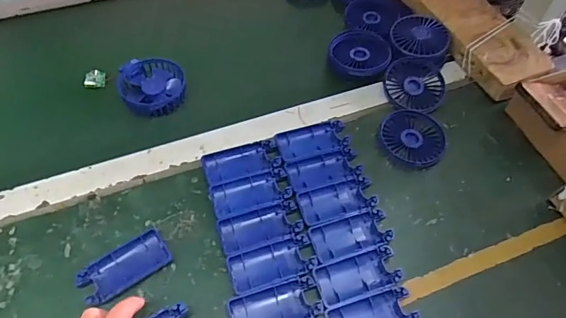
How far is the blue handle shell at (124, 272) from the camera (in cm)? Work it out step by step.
Edge pixels: (85, 301), (169, 250)
Physical size ≈ 10.6 cm
Size in pixels = √((169 − 85)² + (301 − 250)²) = 98 px
Focal length ≈ 440 px
Depth = focal length × physical size ÷ size in pixels = 440 × 10.6 ÷ 98 = 47.6 cm
